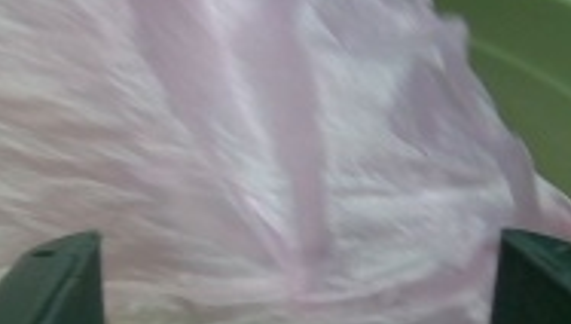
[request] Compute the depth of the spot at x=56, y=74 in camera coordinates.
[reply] 0.166m
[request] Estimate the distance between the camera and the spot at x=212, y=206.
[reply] 0.158m
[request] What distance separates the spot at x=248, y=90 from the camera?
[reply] 0.168m
